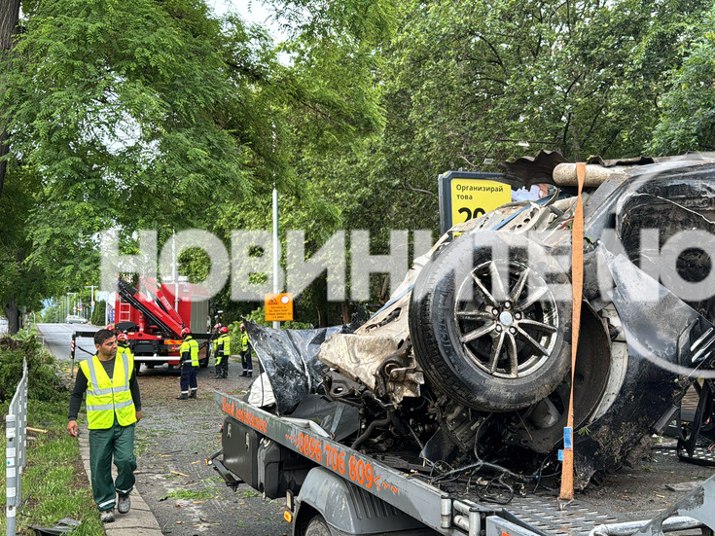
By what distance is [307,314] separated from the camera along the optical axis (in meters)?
34.7

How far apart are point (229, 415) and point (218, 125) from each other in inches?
277

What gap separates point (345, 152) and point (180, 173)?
32.3 ft

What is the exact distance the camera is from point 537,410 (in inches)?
143

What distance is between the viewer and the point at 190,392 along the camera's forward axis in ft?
52.6

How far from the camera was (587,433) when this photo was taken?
335 centimetres

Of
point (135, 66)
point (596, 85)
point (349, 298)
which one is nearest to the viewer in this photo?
point (135, 66)

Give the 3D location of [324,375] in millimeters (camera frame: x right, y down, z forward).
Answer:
(-222, 732, 5146)

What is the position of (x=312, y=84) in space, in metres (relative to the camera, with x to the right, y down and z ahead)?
(-0.80, -3.31, 13.70)

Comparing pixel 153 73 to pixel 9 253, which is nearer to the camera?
pixel 153 73

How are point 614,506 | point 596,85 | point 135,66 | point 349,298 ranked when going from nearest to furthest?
point 614,506 → point 135,66 → point 596,85 → point 349,298

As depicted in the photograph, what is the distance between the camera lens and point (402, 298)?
4.83 m

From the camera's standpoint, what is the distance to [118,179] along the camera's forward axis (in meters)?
9.38

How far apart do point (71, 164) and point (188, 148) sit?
1.40m

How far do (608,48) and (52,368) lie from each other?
13.1 meters

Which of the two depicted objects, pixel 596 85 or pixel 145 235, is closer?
pixel 145 235

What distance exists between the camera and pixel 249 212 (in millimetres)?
28312

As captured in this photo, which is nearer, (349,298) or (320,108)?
(320,108)

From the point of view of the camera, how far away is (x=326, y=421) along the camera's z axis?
16.9 ft

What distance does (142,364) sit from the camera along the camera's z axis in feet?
68.7

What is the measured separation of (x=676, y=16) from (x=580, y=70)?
240cm

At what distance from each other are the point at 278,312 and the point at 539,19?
9.24 metres

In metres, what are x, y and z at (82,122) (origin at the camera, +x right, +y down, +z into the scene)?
(-3.16, -1.68, 8.88)
